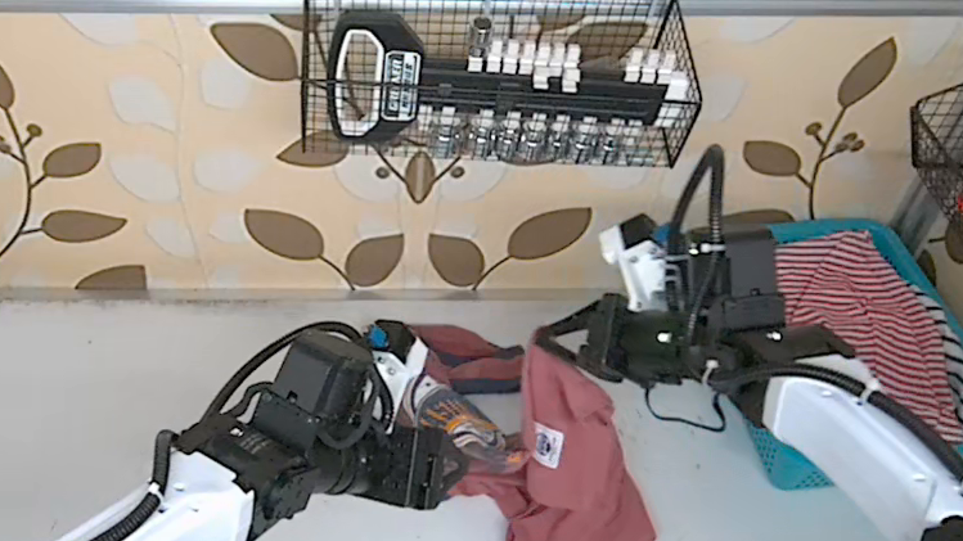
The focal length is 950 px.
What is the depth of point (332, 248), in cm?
122.1
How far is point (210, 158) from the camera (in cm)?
110.0
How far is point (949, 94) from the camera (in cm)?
85.0
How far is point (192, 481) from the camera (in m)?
0.588
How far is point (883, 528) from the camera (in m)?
0.567
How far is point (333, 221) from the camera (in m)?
1.177
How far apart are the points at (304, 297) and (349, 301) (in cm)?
6.9
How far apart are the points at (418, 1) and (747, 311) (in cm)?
44.8
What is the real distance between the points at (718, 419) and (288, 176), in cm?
57.7
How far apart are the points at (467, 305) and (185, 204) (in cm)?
37.5
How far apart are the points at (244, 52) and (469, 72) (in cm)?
27.8
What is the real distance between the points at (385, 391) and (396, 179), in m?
0.462
